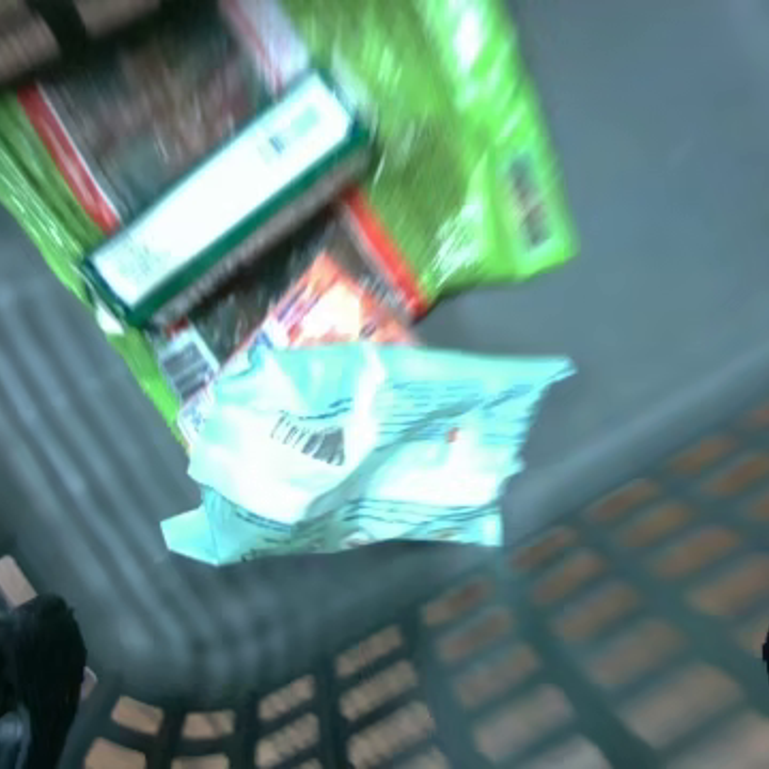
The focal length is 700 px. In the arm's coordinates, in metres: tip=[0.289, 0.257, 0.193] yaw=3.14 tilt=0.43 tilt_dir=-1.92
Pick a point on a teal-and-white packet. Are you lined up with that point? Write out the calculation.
Teal-and-white packet: pixel (353, 447)
Spot straight below the gripper: (366, 473)
Gap right in the image ~ -0.005 m
Gap up in the image ~ 0.009 m
Image right, in the arm's axes = (cos(yaw), sin(yaw)) = (cos(3.14), sin(3.14)) = (-1.000, 0.002)
Image up, in the arm's axes = (-sin(yaw), cos(yaw)) = (-0.002, -1.000)
Move = gap right * image right + gap up * image up = -0.005 * (-1.000, 0.002) + 0.009 * (-0.002, -1.000) = (0.005, -0.009) m
Goal = tip + move = (0.289, 0.257) + (0.005, -0.009) = (0.294, 0.248) m
Length of the move = sqrt(0.005**2 + (-0.009)**2) = 0.010 m
Lined up (within 0.02 m)? 0.010 < 0.02, so yes
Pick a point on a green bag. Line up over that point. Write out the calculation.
Green bag: pixel (460, 148)
Spot straight below the gripper: (366, 473)
Gap right in the image ~ 0.034 m
Gap up in the image ~ 0.109 m
Image right, in the arm's axes = (cos(yaw), sin(yaw)) = (cos(3.14), sin(3.14)) = (-1.000, 0.002)
Image up, in the arm's axes = (-sin(yaw), cos(yaw)) = (-0.002, -1.000)
Move = gap right * image right + gap up * image up = 0.034 * (-1.000, 0.002) + 0.109 * (-0.002, -1.000) = (-0.034, -0.109) m
Goal = tip + move = (0.289, 0.257) + (-0.034, -0.109) = (0.255, 0.148) m
Length of the move = sqrt((-0.034)**2 + (-0.109)**2) = 0.114 m
Lined up before moving (within 0.02 m)? 0.114 >= 0.02, so no
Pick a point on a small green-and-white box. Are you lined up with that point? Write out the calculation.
Small green-and-white box: pixel (225, 193)
Spot straight below the gripper: (366, 473)
Gap right in the image ~ -0.042 m
Gap up in the image ~ 0.083 m
Image right, in the arm's axes = (cos(yaw), sin(yaw)) = (cos(3.14), sin(3.14)) = (-1.000, 0.002)
Image up, in the arm's axes = (-sin(yaw), cos(yaw)) = (-0.002, -1.000)
Move = gap right * image right + gap up * image up = -0.042 * (-1.000, 0.002) + 0.083 * (-0.002, -1.000) = (0.042, -0.083) m
Goal = tip + move = (0.289, 0.257) + (0.042, -0.083) = (0.331, 0.174) m
Length of the move = sqrt(0.042**2 + (-0.083)**2) = 0.093 m
Lined up (within 0.02 m)? 0.093 >= 0.02, so no
